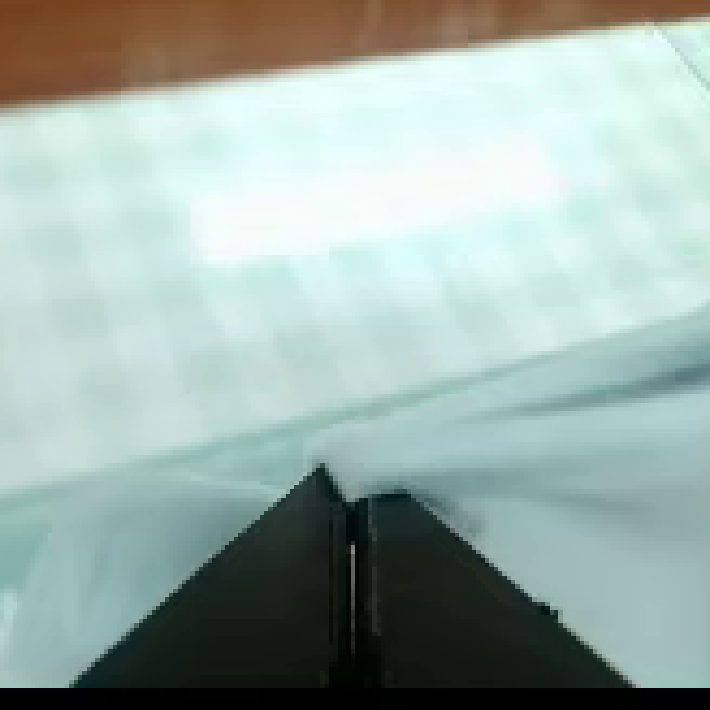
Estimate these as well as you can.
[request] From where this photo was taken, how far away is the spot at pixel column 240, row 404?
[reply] 76 cm from the camera.
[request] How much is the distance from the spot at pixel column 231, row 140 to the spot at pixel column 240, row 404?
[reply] Estimated: 28 cm.
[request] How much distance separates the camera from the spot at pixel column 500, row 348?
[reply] Roughly 84 cm from the viewpoint.
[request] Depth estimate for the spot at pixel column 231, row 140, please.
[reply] Estimated at 92 cm.
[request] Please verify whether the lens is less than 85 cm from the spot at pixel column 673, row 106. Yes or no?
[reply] No.
